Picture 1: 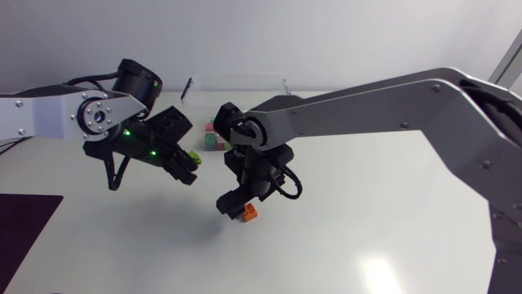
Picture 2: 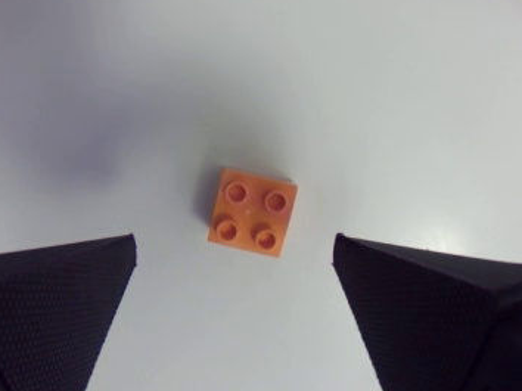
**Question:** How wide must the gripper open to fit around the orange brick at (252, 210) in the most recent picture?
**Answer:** 33mm or so.

